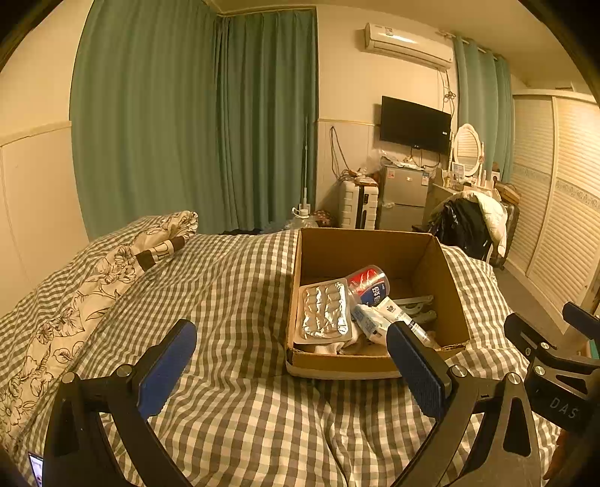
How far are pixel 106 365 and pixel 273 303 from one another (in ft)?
1.07

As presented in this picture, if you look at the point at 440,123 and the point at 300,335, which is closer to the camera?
the point at 300,335

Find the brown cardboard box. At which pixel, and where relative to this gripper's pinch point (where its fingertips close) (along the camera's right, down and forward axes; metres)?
(323, 362), offset (0.032, 0.071, 0.081)

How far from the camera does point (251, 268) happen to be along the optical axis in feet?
1.29

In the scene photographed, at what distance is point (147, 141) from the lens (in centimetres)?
97.3

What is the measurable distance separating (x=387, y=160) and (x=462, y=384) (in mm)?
1954

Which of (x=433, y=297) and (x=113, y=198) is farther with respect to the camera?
(x=113, y=198)

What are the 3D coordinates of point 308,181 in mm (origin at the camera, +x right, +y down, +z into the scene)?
(165, -693, 2087)

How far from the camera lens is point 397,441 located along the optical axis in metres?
0.18

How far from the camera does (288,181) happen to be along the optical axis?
83.81 inches

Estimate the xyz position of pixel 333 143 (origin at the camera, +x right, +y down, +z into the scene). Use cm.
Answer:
(37.7, -100.8, 188.0)

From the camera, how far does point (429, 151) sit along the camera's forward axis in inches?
68.11

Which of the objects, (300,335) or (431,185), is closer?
(300,335)

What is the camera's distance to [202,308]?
37.6cm

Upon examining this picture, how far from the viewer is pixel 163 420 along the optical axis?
189 millimetres

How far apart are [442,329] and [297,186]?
203.1 centimetres

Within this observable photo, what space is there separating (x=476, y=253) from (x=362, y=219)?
0.93 metres

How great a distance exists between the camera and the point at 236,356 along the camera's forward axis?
0.932ft
